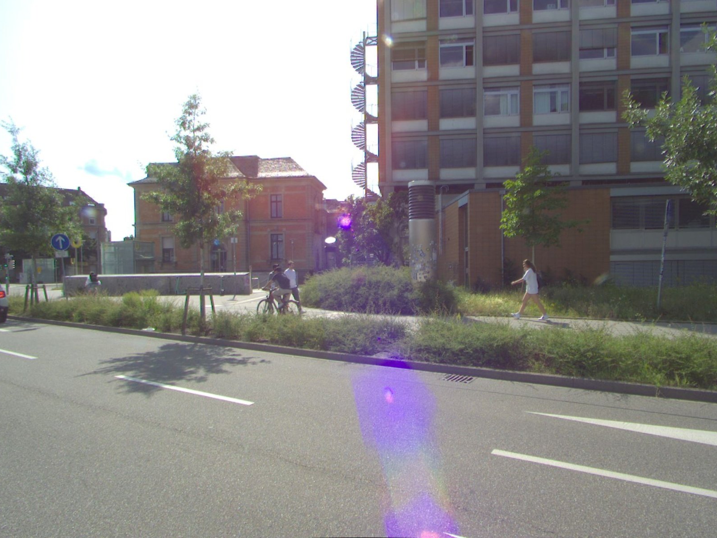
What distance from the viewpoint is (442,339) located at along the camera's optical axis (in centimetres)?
791

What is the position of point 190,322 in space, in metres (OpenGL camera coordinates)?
(-4.95, -1.51, -12.96)

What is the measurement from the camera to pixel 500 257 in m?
21.1

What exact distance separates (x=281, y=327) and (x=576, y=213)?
1647 cm

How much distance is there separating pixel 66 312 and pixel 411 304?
11.9 meters

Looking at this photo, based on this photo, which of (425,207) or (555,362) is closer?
(555,362)

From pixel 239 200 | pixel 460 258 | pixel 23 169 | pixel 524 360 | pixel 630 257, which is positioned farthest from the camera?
pixel 460 258

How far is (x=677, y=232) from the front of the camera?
1999 cm

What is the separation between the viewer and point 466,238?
23845 mm

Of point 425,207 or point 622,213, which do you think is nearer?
point 425,207

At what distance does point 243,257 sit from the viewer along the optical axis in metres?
46.6

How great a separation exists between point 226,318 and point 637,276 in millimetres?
18687

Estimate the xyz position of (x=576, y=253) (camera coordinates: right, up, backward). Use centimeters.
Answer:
(1021, 71, -2051)

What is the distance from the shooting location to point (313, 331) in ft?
30.7

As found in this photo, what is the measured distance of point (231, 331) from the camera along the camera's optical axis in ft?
34.1

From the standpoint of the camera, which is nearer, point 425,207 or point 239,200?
point 239,200

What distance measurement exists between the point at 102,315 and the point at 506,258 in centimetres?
1691

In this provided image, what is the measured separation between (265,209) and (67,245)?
103 ft

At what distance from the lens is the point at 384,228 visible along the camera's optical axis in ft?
98.4

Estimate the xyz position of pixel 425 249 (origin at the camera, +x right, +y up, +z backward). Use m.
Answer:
(2.24, 0.61, -14.75)

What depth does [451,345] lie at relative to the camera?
24.8 ft

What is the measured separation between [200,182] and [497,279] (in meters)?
14.7

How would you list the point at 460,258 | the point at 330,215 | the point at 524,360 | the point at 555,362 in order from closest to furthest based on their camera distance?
the point at 555,362, the point at 524,360, the point at 460,258, the point at 330,215
